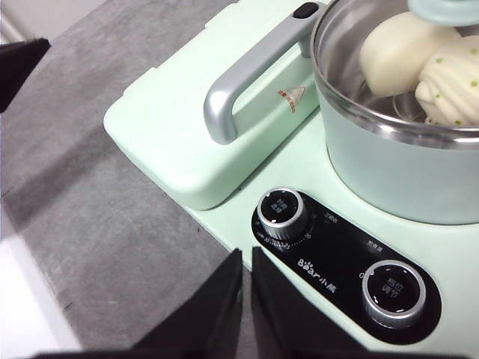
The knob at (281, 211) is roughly 3.2 cm across.
